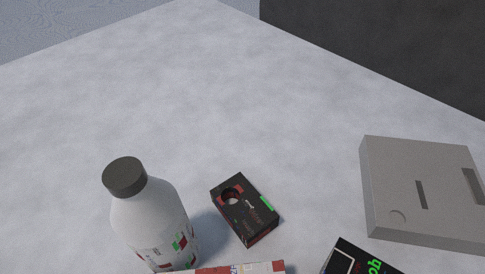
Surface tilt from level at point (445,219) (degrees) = 0
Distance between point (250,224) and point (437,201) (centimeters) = 23
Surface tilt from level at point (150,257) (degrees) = 90
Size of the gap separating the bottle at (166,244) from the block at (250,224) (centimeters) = 4
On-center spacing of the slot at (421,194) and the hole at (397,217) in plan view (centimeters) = 5
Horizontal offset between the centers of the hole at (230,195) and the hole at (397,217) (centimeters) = 20
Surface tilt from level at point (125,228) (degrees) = 64
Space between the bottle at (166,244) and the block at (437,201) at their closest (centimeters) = 21
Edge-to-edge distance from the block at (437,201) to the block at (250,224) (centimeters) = 11
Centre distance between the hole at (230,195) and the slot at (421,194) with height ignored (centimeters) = 24
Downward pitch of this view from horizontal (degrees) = 49
